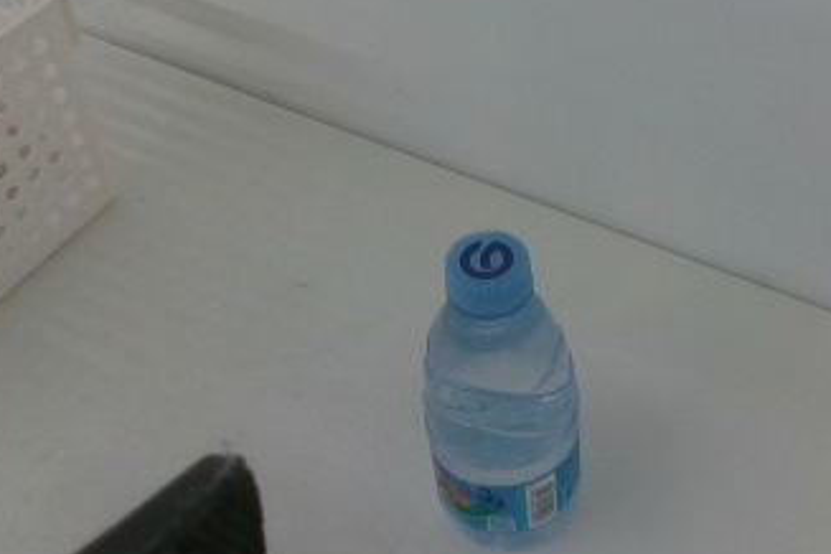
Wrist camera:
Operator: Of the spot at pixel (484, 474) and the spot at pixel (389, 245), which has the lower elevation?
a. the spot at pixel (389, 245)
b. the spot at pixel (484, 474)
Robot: a
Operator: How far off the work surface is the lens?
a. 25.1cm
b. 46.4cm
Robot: b
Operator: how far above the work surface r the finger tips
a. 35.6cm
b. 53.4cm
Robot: a
